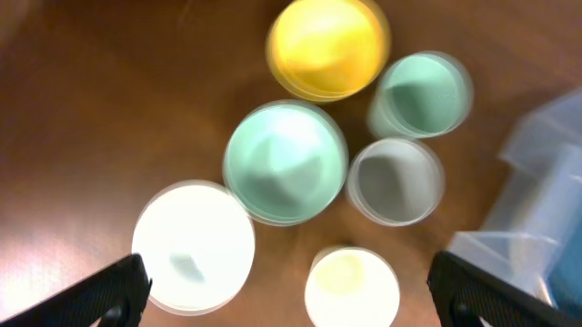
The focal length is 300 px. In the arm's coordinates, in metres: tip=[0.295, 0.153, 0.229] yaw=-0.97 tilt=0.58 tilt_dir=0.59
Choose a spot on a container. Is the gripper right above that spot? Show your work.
Container: pixel (396, 175)
Where the gripper would land: (289, 222)
Offset right in the picture ≈ 0.109 m
Offset up in the picture ≈ 0.048 m
Picture right, in the arm's axes = (cos(yaw), sin(yaw)) = (cos(-0.97), sin(-0.97)) = (0.565, -0.825)
Picture up, in the arm's axes = (-sin(yaw), cos(yaw)) = (0.825, 0.565)
Move = offset right × picture right + offset up × picture up = 0.109 × (0.565, -0.825) + 0.048 × (0.825, 0.565) = (0.101, -0.063) m
New position = tip + move = (0.295, 0.153) + (0.101, -0.063) = (0.396, 0.090) m
Distance to move = √(0.101² + (-0.063)²) = 0.119 m
Lined up (within 0.02 m)? 0.119 ≥ 0.02, so no
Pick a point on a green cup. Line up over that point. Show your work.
Green cup: pixel (285, 155)
Where the gripper would land: (289, 222)
Offset right in the picture ≈ -0.004 m
Offset up in the picture ≈ 0.073 m
Picture right, in the arm's axes = (cos(yaw), sin(yaw)) = (cos(-0.97), sin(-0.97)) = (0.565, -0.825)
Picture up, in the arm's axes = (-sin(yaw), cos(yaw)) = (0.825, 0.565)
Move = offset right × picture right + offset up × picture up = -0.004 × (0.565, -0.825) + 0.073 × (0.825, 0.565) = (0.058, 0.045) m
New position = tip + move = (0.295, 0.153) + (0.058, 0.045) = (0.353, 0.198) m
Distance to move = √(0.058² + 0.045²) = 0.073 m
Lined up before moving (within 0.02 m)? 0.073 ≥ 0.02, so no
